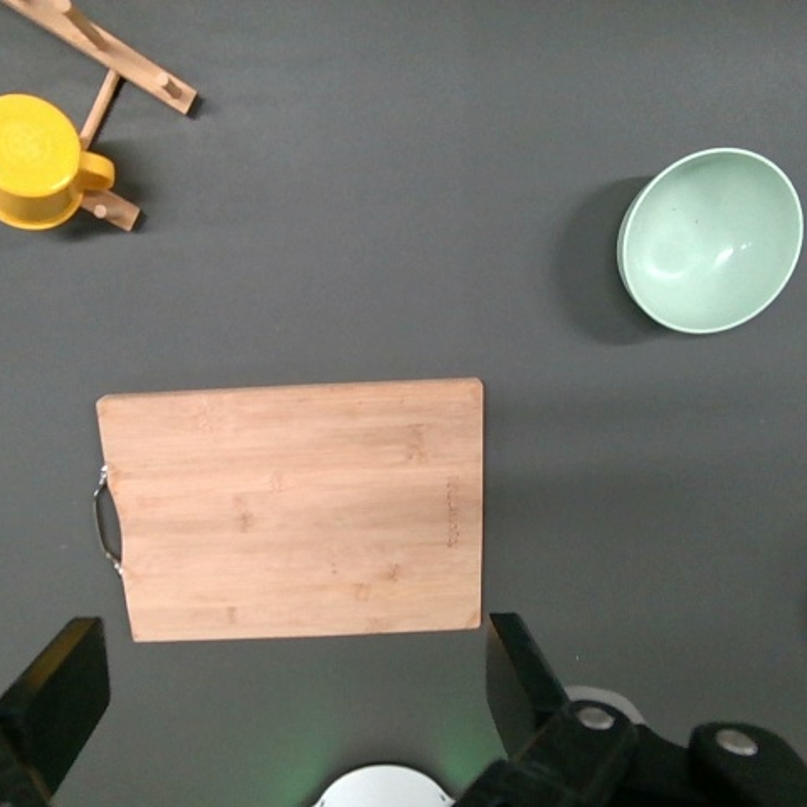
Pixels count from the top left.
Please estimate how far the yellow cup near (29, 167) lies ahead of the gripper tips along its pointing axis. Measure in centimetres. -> Roughly 27.3 centimetres ahead of the tips.
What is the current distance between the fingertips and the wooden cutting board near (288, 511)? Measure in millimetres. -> Looks like 421 millimetres.
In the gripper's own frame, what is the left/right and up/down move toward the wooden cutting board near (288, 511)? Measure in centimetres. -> You'd move 3.6 centimetres left and 6.5 centimetres down.
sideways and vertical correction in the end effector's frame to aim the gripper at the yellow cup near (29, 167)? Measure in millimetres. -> Go 191 millimetres left and 197 millimetres up.
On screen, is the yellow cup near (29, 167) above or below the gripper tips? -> The yellow cup near (29, 167) appears above the gripper tips in the picture.
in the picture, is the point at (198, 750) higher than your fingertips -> No.
